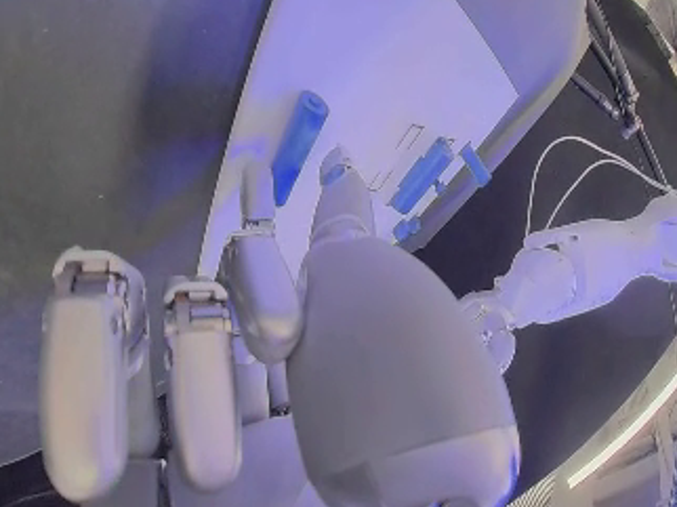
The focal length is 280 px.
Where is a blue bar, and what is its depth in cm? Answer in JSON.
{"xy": [429, 167], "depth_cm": 20.6}
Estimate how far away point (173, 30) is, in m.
0.070
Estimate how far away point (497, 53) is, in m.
0.195
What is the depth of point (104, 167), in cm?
8.6
